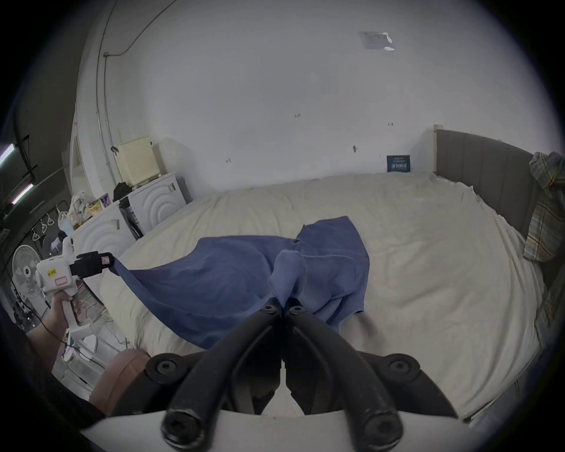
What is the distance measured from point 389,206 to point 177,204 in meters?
1.65

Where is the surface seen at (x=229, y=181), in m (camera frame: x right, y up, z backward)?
(-0.467, 0.389, -1.381)

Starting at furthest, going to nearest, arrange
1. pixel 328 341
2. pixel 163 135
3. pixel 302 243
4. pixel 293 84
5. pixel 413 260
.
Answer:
pixel 163 135, pixel 293 84, pixel 302 243, pixel 413 260, pixel 328 341

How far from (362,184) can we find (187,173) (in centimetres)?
157.2

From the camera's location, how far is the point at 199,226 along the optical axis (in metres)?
0.81

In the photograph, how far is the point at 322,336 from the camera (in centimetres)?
6.6

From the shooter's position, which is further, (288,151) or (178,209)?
(178,209)

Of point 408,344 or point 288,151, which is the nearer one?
point 408,344

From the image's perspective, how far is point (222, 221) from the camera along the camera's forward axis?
0.78m

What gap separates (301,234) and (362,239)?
187mm

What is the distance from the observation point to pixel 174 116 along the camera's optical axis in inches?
45.51

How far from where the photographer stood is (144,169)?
3.975 ft

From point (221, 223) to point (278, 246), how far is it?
41.6 cm

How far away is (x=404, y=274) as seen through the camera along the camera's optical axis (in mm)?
303

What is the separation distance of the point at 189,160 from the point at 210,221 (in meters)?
0.98

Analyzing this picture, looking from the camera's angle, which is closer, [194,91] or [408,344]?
[408,344]

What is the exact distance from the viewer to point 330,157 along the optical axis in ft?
3.45

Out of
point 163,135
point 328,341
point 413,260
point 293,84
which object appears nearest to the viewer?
point 328,341

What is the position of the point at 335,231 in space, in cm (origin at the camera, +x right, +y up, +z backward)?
(16.0, -1.5, -48.7)

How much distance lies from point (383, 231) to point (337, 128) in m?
0.82

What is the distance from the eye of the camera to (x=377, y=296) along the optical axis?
285mm

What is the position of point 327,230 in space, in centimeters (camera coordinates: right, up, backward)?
(13.8, -1.3, -50.2)

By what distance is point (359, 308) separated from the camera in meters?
0.26
